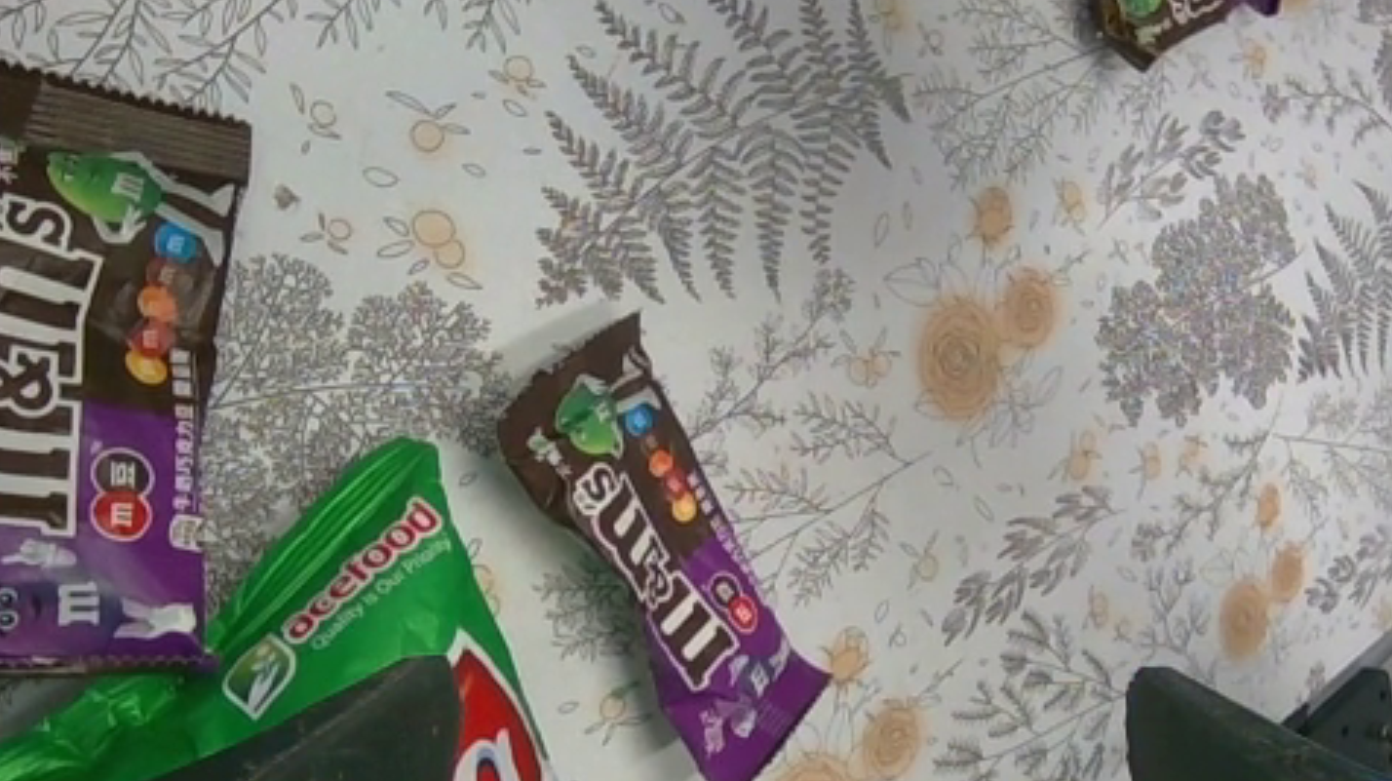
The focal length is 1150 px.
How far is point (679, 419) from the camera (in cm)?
35.4
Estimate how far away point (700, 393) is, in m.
0.358
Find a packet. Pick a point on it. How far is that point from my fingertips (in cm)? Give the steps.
Where the fingertips would meet: at (788, 688), depth ≈ 14.9 cm
Packet: at (45, 554), depth ≈ 23.0 cm
Ahead = object depth - fingertip depth = 23.0 - 14.9 = 8.1 cm
Right of the fingertips ≈ -15.2 cm
Down from the fingertips ≈ -1.7 cm
Total distance = sqrt(ahead^2 + right^2 + down^2) = sqrt(8.1^2 + (-15.2)^2 + (-1.7)^2) = 17.3 cm
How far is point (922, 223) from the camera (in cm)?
40.6
